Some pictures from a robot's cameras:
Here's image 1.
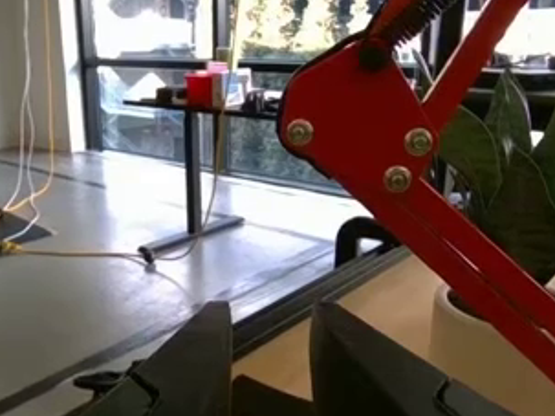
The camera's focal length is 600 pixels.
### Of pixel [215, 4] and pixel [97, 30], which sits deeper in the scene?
Pixel [97, 30]

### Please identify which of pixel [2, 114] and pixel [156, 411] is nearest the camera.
Pixel [156, 411]

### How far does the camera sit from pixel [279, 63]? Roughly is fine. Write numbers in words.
Three hundred seventy centimetres

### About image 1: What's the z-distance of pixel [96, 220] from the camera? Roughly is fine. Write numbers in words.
Three hundred thirty-two centimetres

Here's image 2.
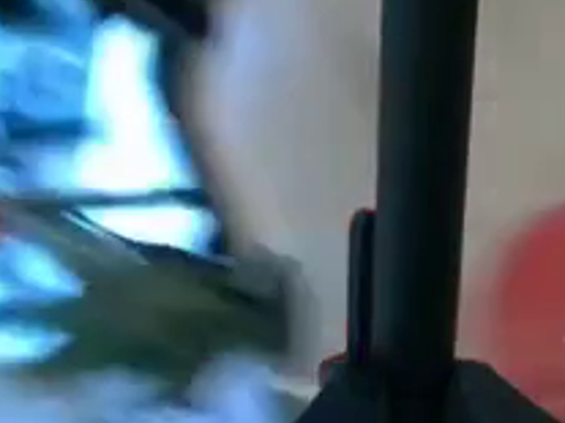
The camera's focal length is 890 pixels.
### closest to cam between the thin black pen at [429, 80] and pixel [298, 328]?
The thin black pen at [429, 80]

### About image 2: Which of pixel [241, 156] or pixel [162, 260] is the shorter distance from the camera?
Pixel [162, 260]

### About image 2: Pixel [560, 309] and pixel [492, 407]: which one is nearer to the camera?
Pixel [492, 407]

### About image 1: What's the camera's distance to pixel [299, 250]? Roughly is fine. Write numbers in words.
Two hundred ninety-eight centimetres

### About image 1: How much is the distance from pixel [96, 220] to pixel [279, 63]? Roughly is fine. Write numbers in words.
One hundred forty-seven centimetres

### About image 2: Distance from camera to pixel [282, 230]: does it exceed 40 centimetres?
Yes

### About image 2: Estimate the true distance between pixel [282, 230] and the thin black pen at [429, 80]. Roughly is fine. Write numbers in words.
Sixty centimetres

